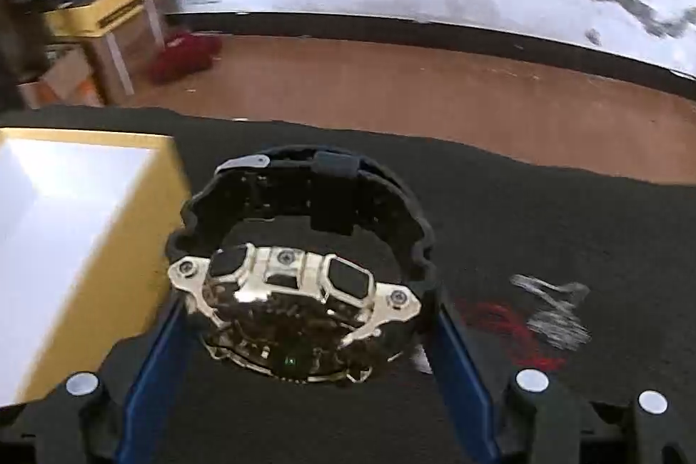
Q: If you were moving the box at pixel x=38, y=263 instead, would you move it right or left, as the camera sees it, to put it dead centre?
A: right
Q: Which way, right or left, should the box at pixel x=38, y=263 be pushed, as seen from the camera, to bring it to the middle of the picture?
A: right
